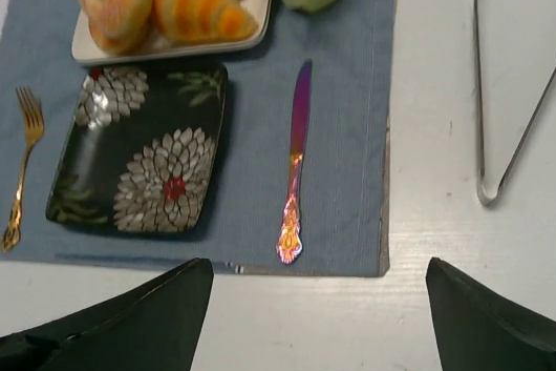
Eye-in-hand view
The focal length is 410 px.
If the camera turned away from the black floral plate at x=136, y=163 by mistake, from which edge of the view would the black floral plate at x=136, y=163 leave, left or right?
left

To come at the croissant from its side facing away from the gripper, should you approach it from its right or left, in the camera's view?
left

